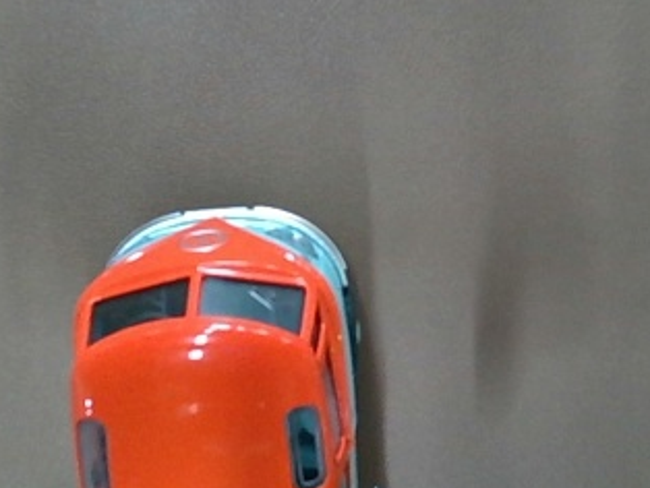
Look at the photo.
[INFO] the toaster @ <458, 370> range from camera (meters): Not in the image.
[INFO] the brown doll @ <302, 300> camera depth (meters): Can't see any brown doll.
